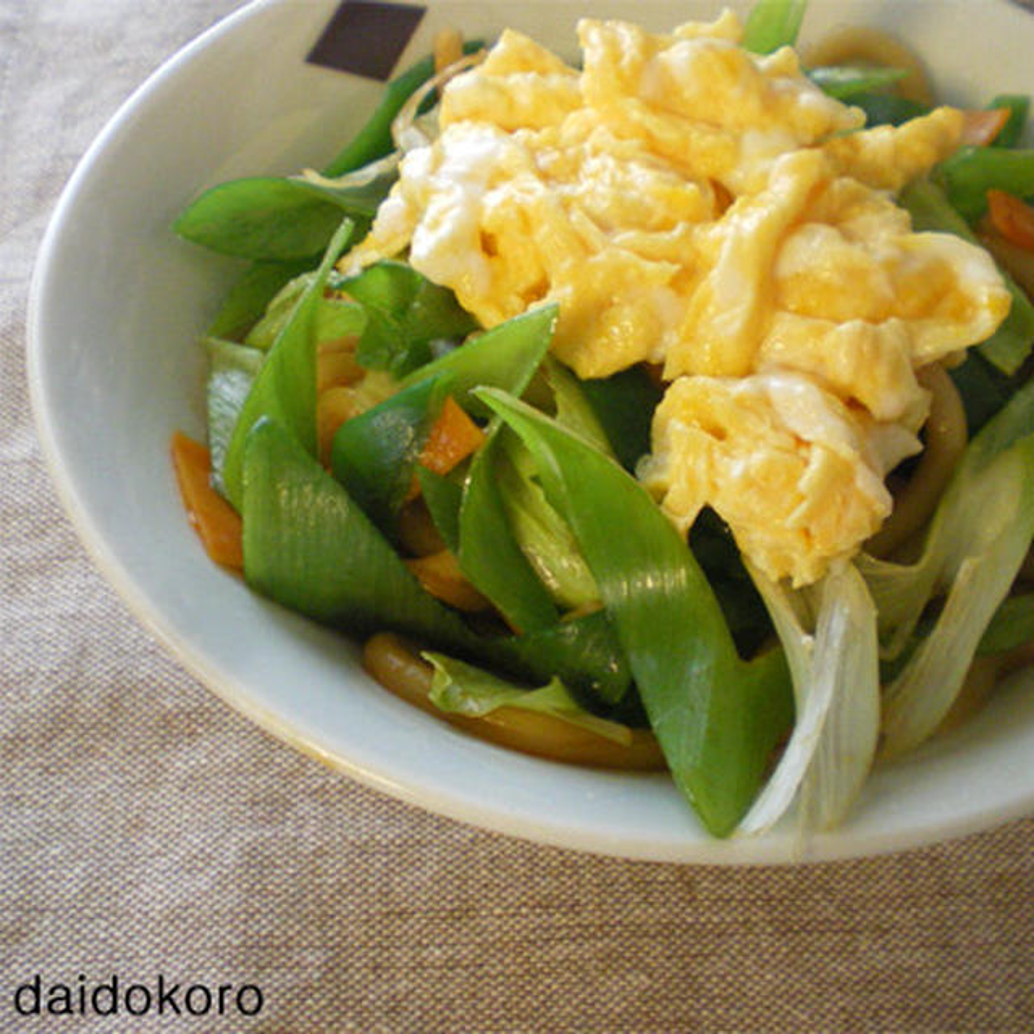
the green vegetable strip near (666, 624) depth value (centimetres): 25
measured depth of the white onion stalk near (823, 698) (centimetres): 24
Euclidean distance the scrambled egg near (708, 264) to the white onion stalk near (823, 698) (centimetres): 7
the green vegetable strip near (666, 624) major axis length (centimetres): 7
